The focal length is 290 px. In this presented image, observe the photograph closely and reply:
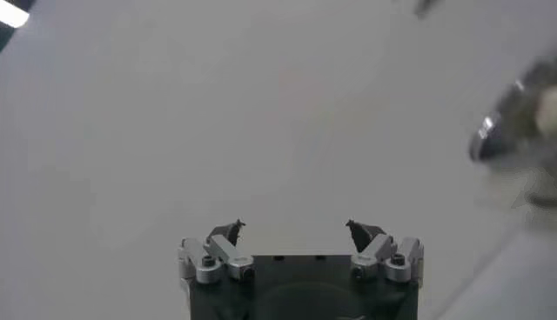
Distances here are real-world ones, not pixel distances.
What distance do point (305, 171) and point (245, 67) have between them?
0.873ft

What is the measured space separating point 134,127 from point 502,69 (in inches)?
30.99

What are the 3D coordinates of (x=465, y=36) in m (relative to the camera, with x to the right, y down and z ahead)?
(0.378, -0.259, 0.576)

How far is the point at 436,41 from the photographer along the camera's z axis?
583 millimetres

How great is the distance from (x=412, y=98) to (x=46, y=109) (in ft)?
2.72

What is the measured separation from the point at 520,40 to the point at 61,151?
3.350 feet

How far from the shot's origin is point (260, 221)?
0.63 metres

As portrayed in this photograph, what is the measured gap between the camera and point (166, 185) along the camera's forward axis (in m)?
0.65

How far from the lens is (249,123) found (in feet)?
2.08

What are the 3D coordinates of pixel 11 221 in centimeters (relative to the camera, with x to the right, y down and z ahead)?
(-63.1, 13.4, 67.3)

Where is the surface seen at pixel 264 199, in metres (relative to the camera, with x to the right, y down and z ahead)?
(-0.032, 0.076, 0.628)

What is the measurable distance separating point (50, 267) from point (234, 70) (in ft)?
2.04

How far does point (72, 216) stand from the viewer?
2.170 ft

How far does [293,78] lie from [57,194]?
610 millimetres

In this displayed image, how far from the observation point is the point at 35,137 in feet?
2.21

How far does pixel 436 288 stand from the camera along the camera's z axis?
582 millimetres

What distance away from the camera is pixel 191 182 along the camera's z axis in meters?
0.64

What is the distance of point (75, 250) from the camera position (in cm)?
65.6
